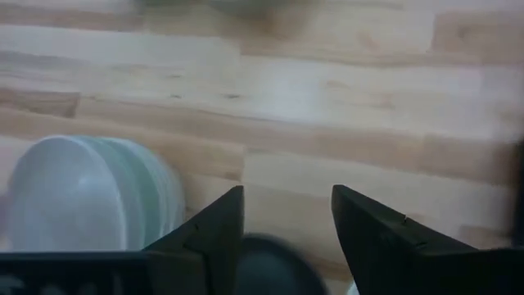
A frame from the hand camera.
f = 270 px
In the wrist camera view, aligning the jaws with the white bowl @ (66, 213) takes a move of 8.2 inches to the left and 3.9 inches down.
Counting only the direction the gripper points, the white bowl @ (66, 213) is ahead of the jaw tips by 5.0 inches.
